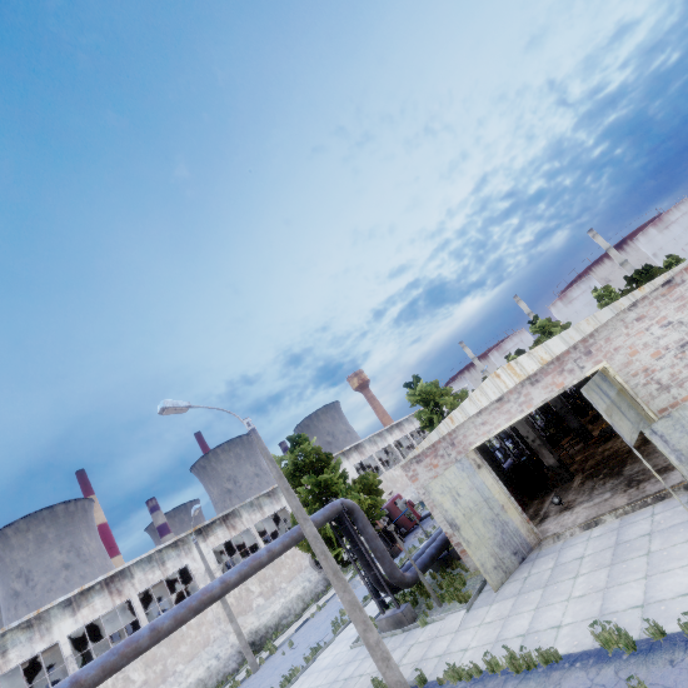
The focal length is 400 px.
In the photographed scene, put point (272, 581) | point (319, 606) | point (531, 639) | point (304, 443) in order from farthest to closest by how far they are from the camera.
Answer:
point (272, 581) > point (319, 606) > point (304, 443) > point (531, 639)

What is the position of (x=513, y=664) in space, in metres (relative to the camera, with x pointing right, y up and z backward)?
(3.73, -7.09, -8.57)

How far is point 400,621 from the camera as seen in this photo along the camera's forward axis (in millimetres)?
15160

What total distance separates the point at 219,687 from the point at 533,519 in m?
23.6

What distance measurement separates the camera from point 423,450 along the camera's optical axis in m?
16.8

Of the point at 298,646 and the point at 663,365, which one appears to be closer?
the point at 663,365

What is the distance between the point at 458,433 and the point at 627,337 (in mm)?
6612

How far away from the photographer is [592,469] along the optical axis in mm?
17918

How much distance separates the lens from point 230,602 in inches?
1158

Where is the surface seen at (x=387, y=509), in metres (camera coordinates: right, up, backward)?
(3.82, -14.76, -34.84)

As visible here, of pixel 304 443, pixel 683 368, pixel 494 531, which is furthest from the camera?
pixel 304 443

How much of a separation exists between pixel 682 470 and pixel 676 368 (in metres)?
2.82

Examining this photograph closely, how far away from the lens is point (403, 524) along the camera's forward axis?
34296mm

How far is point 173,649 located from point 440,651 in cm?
2285

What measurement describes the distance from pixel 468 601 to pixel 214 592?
847 centimetres

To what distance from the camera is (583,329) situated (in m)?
12.3

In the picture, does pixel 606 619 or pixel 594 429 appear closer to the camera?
pixel 606 619

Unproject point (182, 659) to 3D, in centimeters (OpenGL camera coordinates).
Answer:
(-1062, -2084, -2575)

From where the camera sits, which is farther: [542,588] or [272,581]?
[272,581]

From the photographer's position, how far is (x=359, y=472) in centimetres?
6935

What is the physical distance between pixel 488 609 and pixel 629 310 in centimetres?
1001

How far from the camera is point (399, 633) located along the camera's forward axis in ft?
48.8

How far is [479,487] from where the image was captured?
14.5 meters
